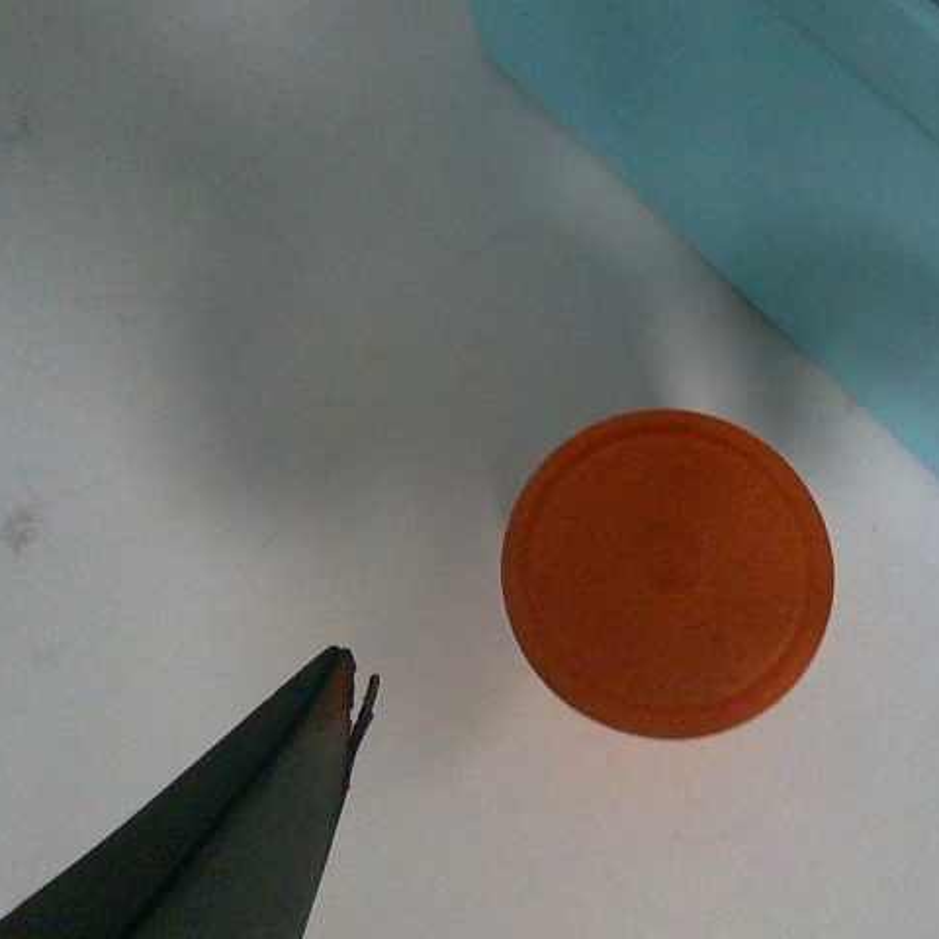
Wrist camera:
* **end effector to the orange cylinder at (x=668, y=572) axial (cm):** 1.1
